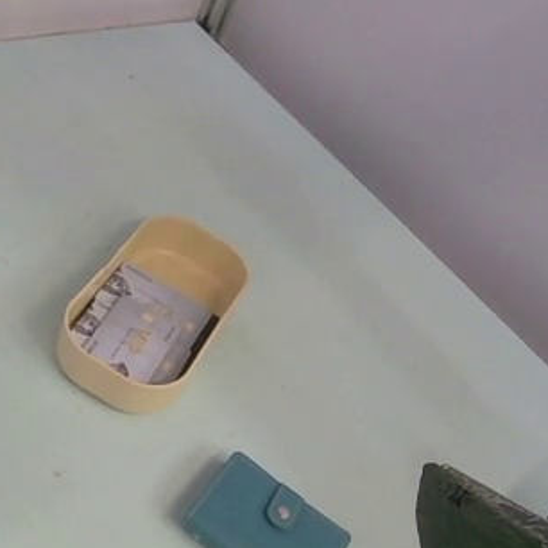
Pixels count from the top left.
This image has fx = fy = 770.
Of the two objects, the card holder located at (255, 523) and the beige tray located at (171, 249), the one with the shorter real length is the card holder.
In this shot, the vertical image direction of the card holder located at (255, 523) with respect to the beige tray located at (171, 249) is down.
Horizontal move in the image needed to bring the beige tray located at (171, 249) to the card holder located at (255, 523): right.
